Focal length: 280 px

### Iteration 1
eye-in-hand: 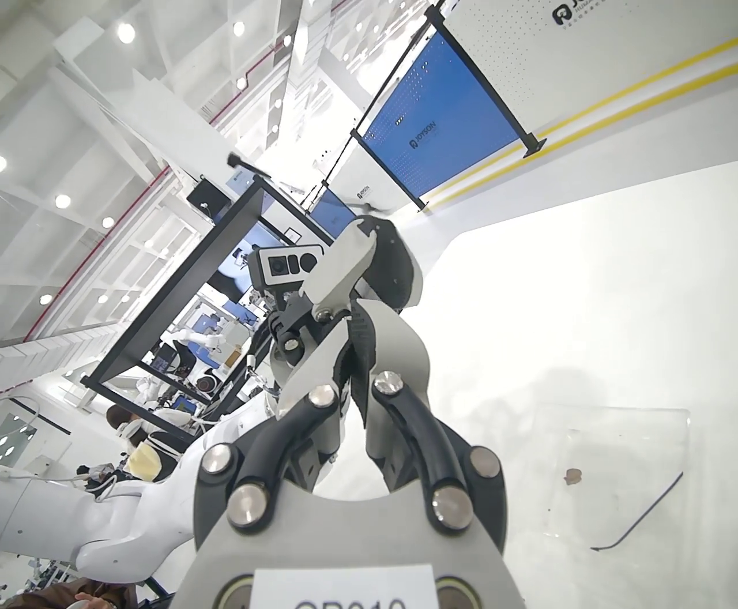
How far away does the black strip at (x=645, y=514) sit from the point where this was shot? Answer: 0.16 m

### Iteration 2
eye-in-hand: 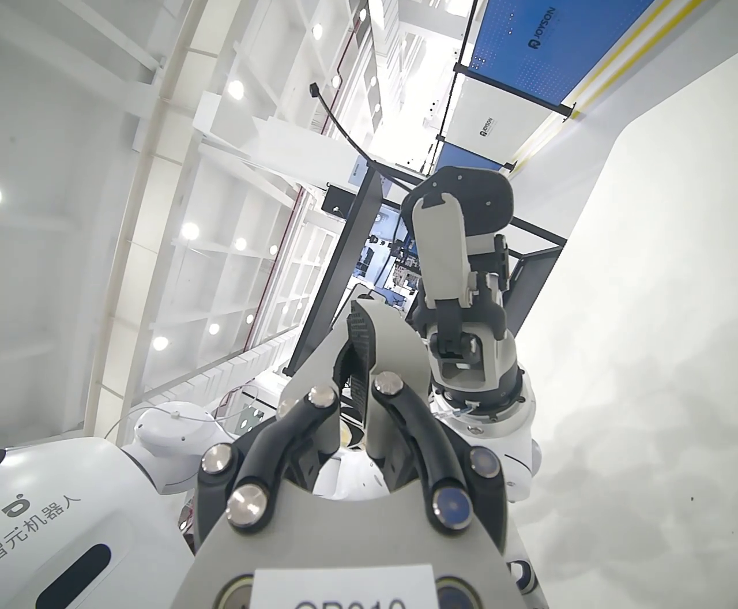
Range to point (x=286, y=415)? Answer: 0.08 m
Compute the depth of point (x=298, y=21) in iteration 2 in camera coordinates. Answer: 2.71 m
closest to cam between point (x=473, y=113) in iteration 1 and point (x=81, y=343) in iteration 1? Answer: Point (x=473, y=113) in iteration 1
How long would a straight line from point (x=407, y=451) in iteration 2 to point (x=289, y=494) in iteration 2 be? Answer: 0.03 m
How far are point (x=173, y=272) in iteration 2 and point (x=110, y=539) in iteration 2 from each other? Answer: 3.17 m
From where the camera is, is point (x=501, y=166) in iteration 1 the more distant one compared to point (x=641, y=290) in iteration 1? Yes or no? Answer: Yes
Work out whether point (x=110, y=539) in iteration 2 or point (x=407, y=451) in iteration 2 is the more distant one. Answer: Point (x=110, y=539) in iteration 2
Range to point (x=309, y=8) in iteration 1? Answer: 2.94 m
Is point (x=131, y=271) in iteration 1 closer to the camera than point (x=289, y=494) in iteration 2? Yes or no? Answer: No
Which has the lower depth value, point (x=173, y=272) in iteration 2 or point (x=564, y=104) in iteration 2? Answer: Point (x=564, y=104) in iteration 2
